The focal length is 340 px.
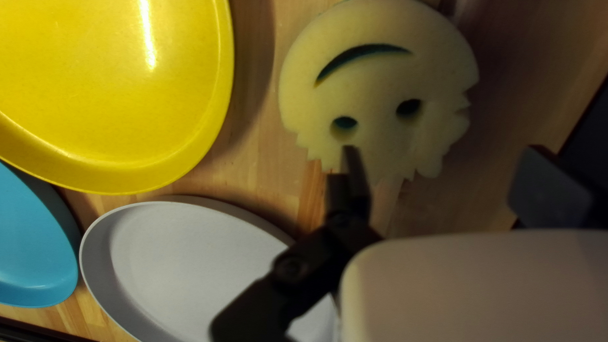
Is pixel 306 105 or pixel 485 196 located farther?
pixel 485 196

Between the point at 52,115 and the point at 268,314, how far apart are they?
26.0 cm

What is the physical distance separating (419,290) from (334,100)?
0.118 metres

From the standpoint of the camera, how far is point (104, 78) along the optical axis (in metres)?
0.231

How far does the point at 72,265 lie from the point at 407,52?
0.377 m

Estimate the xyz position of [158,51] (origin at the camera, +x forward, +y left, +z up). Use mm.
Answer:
(214, 90, 74)

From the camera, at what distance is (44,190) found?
0.293 m

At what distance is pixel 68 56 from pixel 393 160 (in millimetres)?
224

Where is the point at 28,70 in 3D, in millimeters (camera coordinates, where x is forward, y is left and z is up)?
(238, 193, 70)

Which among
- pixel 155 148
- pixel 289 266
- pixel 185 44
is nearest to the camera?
pixel 289 266

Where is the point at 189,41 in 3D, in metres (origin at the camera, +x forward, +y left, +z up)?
(0.206, 0.068, 0.078)

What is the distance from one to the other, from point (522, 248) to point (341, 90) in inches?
4.38

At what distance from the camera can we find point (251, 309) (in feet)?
0.288

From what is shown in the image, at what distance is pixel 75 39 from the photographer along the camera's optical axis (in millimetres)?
219

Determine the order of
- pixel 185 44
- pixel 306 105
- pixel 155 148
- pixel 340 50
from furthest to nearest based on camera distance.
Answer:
1. pixel 155 148
2. pixel 185 44
3. pixel 306 105
4. pixel 340 50

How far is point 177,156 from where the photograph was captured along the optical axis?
247mm

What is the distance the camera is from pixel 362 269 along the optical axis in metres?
0.073

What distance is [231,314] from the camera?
0.087 meters

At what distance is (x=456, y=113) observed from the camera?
6.56 inches

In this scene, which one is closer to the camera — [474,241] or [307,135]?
[474,241]

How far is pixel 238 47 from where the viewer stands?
0.677ft
